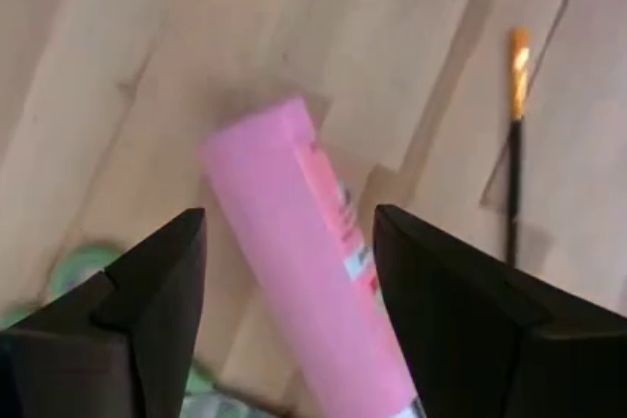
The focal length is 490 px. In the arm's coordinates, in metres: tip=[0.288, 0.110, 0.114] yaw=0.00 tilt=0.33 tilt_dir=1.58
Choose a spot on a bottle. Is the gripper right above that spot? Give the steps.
Bottle: pixel (299, 237)
Spot straight below the gripper: (279, 193)
Offset right in the image ≈ 0.008 m
Offset up in the image ≈ -0.017 m
Image right, in the arm's axes = (cos(yaw), sin(yaw)) = (cos(0.00), sin(0.00)) = (1.000, 0.000)
Image up, in the arm's axes = (-sin(yaw), cos(yaw)) = (0.000, 1.000)
Move = offset right * image right + offset up * image up = 0.008 * (1.000, 0.000) + (-0.017) * (0.000, 1.000) = (0.008, -0.017) m
Goal = tip + move = (0.288, 0.110) + (0.008, -0.017) = (0.296, 0.093) m
Length of the move = sqrt(0.008^2 + (-0.017)^2) = 0.019 m
Lined up (within 0.02 m)? 0.019 < 0.02, so yes
